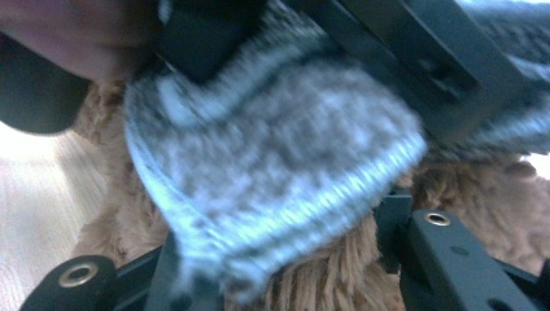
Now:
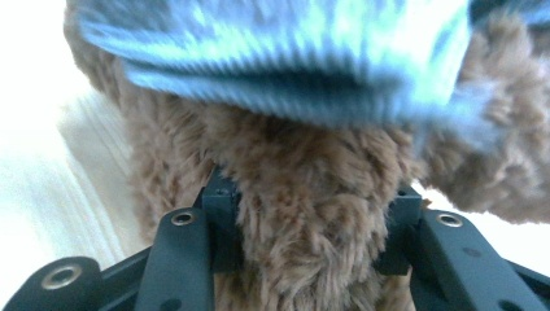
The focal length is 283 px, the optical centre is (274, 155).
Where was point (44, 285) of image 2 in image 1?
on the gripper
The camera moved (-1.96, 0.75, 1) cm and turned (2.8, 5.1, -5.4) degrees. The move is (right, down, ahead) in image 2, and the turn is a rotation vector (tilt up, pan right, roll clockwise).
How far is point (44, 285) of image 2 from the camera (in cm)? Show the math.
In image 1: it moves with the camera, so can't triangulate
Depth ≈ 5.2 cm
